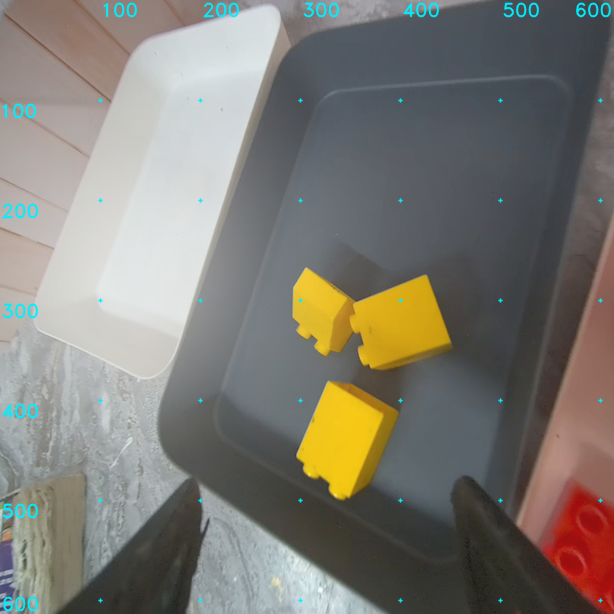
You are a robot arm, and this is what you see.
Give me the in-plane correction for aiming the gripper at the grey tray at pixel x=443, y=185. Shift it 7.3 centimeters right and 5.3 centimeters up.
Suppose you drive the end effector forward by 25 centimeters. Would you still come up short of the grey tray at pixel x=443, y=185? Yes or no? No
